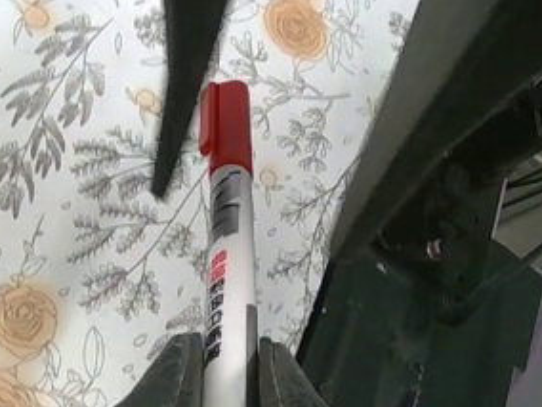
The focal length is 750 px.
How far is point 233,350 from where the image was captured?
13.2cm

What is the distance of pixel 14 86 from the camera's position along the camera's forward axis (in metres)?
0.320

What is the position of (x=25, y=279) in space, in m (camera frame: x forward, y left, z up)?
(0.291, 0.097, -0.030)

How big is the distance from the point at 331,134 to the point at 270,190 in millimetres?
55

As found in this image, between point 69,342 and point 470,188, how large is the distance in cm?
24.2

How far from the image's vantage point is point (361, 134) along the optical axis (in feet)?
1.349

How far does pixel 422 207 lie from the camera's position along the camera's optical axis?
403 millimetres

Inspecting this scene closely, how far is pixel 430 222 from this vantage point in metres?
0.402

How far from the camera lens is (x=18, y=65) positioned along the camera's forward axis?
0.325m

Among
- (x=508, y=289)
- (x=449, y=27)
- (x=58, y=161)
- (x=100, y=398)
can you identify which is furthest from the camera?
(x=508, y=289)

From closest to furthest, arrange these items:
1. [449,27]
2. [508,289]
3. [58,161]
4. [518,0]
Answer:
[518,0], [449,27], [58,161], [508,289]

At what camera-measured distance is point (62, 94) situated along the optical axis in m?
0.330

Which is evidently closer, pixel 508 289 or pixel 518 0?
pixel 518 0

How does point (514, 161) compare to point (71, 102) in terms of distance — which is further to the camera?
point (514, 161)

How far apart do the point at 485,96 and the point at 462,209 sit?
282 mm

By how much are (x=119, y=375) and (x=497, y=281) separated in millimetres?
221

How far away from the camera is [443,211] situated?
1.345 feet

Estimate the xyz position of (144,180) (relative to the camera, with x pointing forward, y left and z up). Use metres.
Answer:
(0.334, 0.057, 0.010)

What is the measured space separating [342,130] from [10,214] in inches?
7.22

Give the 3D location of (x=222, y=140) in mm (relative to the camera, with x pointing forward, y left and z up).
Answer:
(188, 12, 15)

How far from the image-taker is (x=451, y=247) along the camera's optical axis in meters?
0.403

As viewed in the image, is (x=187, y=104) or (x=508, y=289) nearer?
(x=187, y=104)

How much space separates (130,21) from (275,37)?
0.269 ft
